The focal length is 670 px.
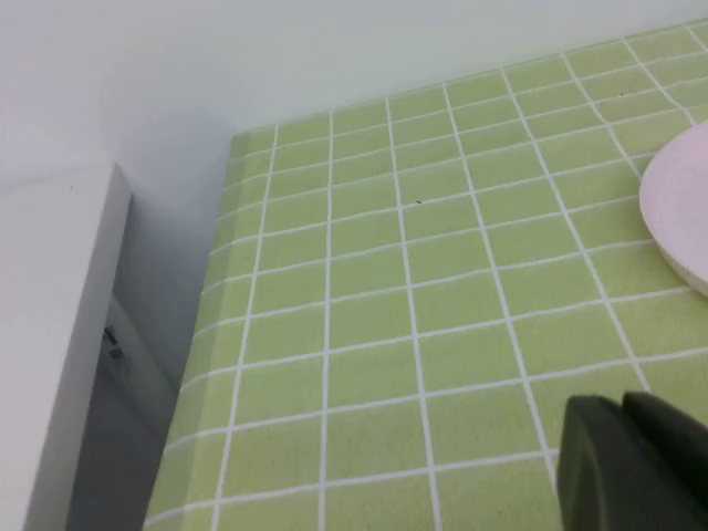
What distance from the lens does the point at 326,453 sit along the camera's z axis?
0.994 ft

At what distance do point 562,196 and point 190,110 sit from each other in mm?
292

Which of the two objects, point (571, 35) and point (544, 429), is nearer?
point (544, 429)

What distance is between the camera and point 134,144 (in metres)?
0.542

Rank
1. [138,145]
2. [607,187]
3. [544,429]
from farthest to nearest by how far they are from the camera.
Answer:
[138,145], [607,187], [544,429]

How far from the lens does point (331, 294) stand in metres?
0.389

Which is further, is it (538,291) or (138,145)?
(138,145)

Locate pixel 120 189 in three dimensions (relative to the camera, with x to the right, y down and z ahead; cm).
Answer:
(-19.2, -7.2, 56.2)

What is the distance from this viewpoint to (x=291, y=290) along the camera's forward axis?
401 mm

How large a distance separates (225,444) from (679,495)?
0.271 meters

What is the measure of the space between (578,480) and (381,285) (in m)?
0.283

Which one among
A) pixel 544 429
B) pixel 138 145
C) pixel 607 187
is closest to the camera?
pixel 544 429

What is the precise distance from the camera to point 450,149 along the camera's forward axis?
0.474m

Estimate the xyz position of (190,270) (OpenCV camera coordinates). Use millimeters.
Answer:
(-149, -4, 627)

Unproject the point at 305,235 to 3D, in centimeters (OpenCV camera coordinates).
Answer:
(-2.9, -2.7, 44.1)

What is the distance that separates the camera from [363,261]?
15.87 inches

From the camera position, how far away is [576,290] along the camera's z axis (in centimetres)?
33.5

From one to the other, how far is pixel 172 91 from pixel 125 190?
103 mm

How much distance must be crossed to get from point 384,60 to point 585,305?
0.263 meters

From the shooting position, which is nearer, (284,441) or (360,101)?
(284,441)

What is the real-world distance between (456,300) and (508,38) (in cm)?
24.0

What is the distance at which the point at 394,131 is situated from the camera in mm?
515

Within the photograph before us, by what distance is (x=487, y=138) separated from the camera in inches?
18.45
